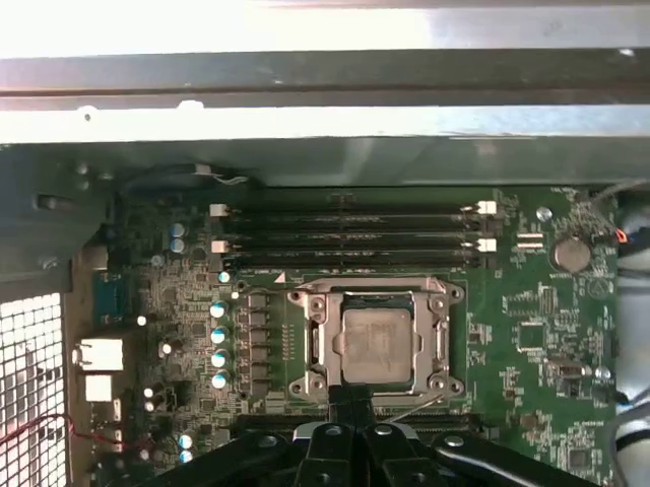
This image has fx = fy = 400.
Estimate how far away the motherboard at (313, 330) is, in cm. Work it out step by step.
True span: about 29.9 cm
Edges: (98, 326), (614, 336)
Span in pixels = sqrt((614 - 98)^2 + (336 - 326)^2) = 516 px
Distance from the camera = focal length * true span / span in pixels = 400 * 29.9 / 516 = 23.2 cm
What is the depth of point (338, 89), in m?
0.087
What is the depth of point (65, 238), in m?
0.173
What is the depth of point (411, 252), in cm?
23.4
